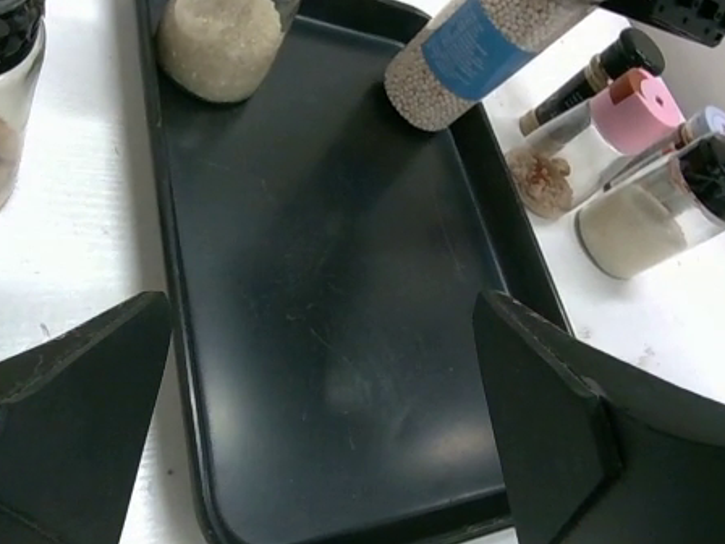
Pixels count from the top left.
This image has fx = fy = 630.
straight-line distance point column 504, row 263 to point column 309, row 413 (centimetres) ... 18.0
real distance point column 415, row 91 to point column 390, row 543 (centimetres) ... 26.4
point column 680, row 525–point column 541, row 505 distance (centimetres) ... 4.4
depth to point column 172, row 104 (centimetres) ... 32.1
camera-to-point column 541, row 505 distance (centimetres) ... 10.4
